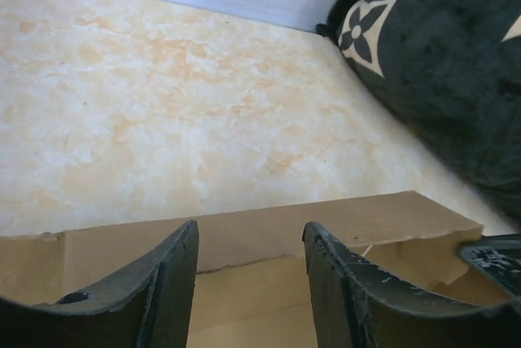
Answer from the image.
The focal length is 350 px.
**How far must I push the gripper forward so the fingertips line up with the box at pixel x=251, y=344 in centimetres?**
~2.3 cm

